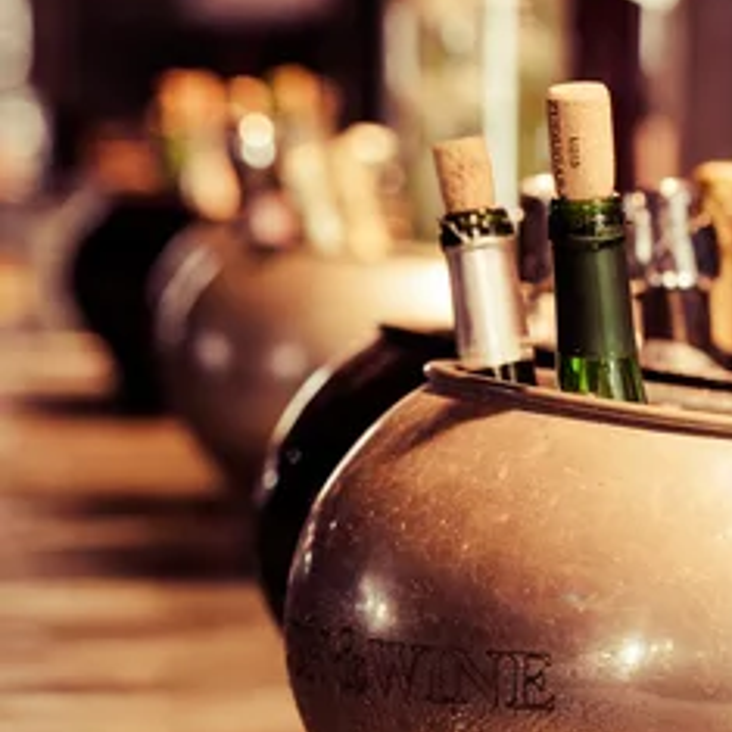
### Depth of the green glass bottle located at column 590, row 250 from the viewer?
a: 3.10m
b: 1.43m
c: 4.56m
d: 2.11m
d

